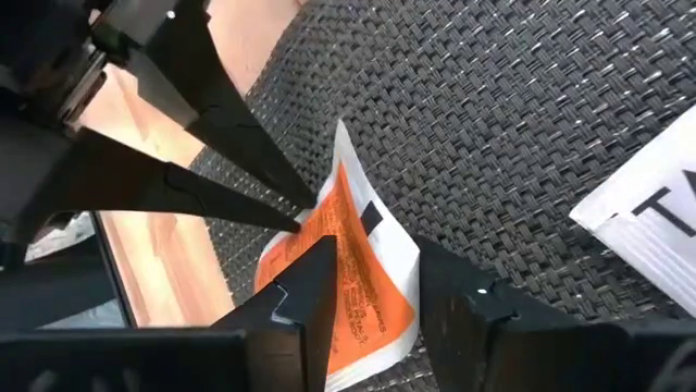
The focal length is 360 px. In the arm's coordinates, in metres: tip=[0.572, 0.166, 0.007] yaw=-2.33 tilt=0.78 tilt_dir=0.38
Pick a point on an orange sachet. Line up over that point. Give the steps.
Orange sachet: at (346, 273)
Spot straight below the gripper: (379, 254)
Gap right in the picture ≈ -0.011 m
Gap up in the picture ≈ -0.007 m
Picture right, in the arm's axes = (cos(yaw), sin(yaw)) = (cos(-2.33), sin(-2.33)) = (-0.688, -0.725)
Picture up, in the arm's axes = (-sin(yaw), cos(yaw)) = (0.725, -0.688)
Move = gap right × picture right + gap up × picture up = -0.011 × (-0.688, -0.725) + (-0.007) × (0.725, -0.688) = (0.002, 0.013) m
Target = tip + move = (0.572, 0.166) + (0.002, 0.013) = (0.574, 0.179) m
Distance to move = √(0.002² + 0.013²) = 0.013 m
Already lined up (within 0.02 m)? 0.013 < 0.02, so yes
